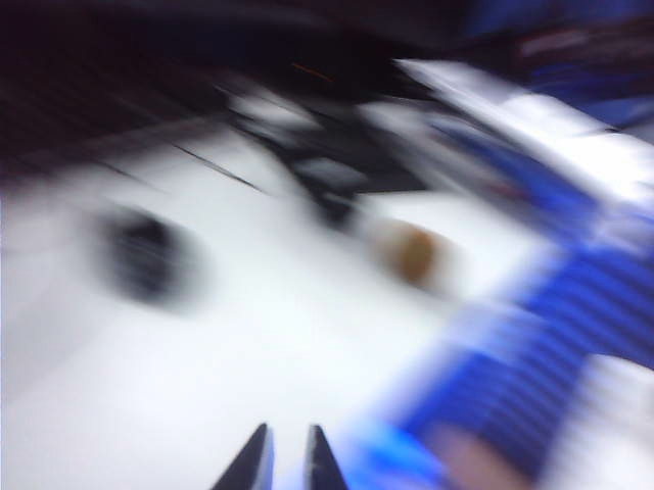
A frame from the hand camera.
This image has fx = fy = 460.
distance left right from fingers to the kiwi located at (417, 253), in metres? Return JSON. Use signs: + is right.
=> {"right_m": 0.087}
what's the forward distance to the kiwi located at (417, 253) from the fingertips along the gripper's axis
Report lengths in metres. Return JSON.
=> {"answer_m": 0.336}
